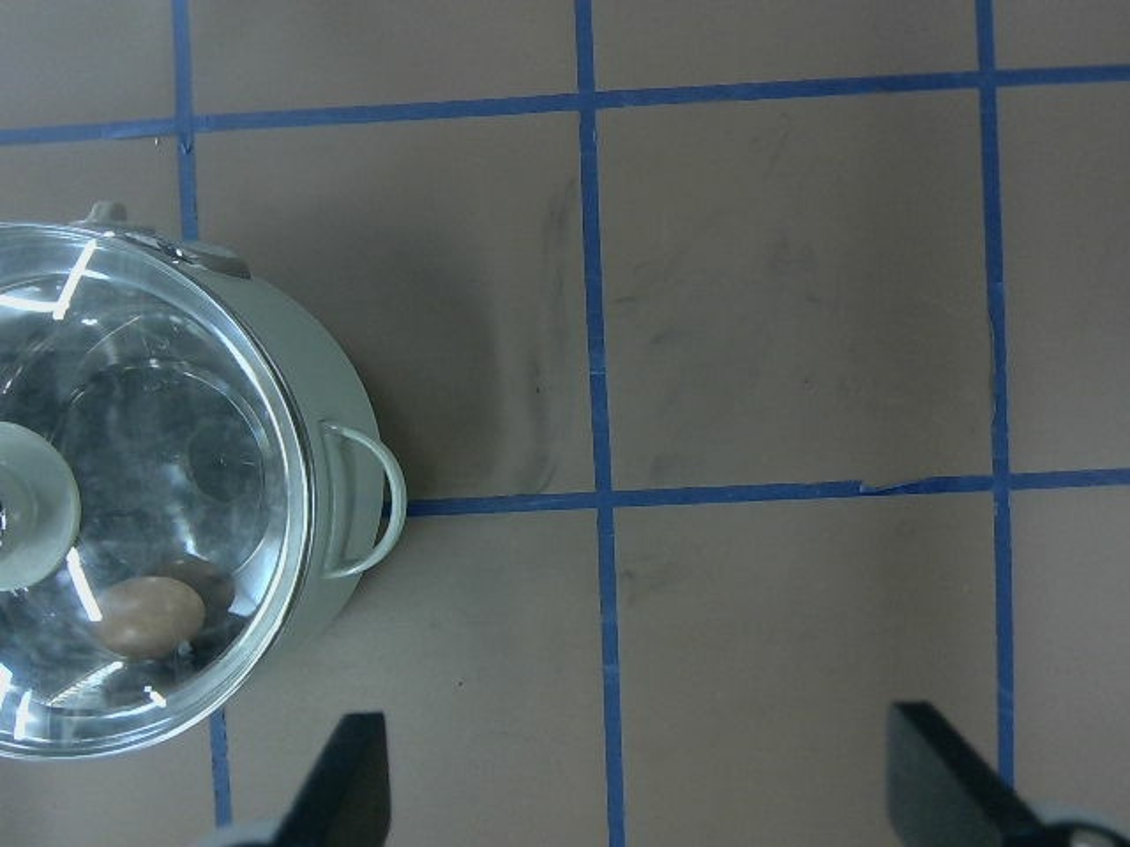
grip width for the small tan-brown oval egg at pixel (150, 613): 5.5 centimetres.
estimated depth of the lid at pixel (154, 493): 45.5 centimetres.
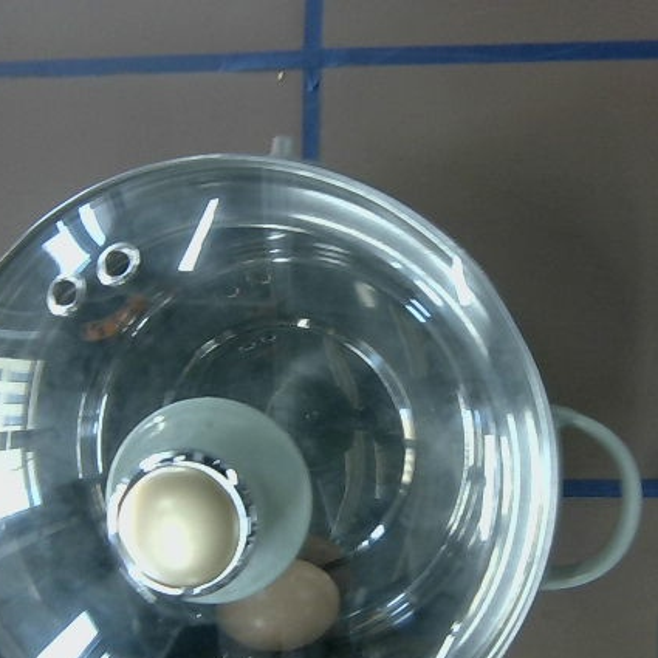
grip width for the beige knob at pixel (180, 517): 3.7 centimetres.
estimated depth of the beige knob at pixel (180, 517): 22.0 centimetres.
